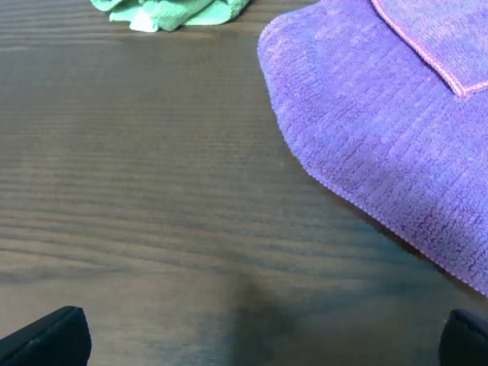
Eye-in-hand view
lateral and vertical end effector move to the green cloth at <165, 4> (centimetres; positive means right and down): [-7.1, -7.3]
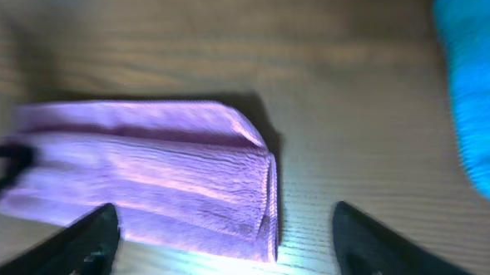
lateral and vertical end effector move to the blue cloth at <462, 1> (centimetres; positive means right and down): [14.3, -7.2]
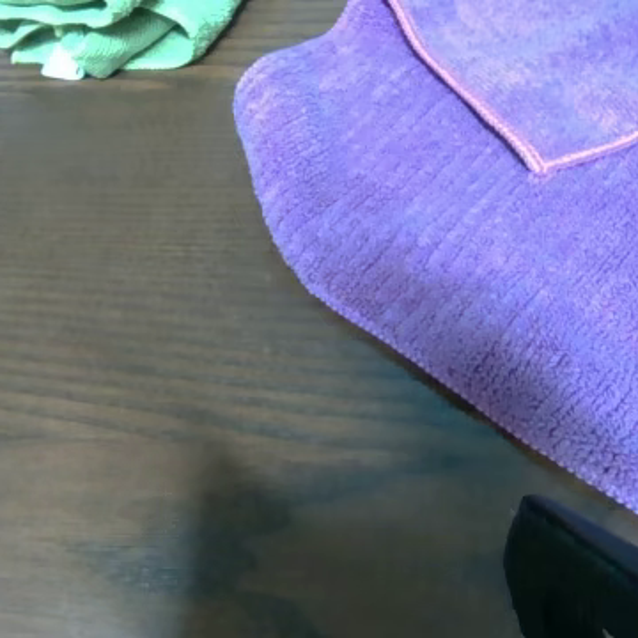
lateral and vertical end effector move to the green cloth at <78, 36> (centimetres; use signs: + is right and down): [-7.9, -7.4]
